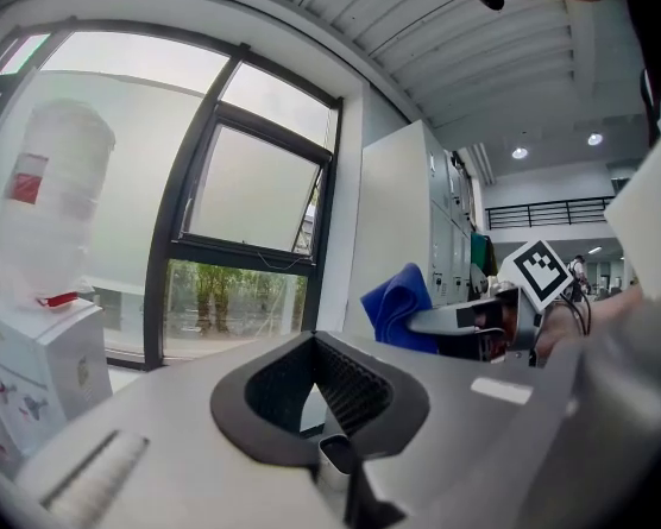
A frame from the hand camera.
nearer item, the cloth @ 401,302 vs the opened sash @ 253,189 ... cloth
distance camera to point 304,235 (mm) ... 1237
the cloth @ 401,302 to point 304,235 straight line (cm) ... 110
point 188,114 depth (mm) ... 595
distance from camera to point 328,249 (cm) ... 118
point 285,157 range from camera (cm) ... 110
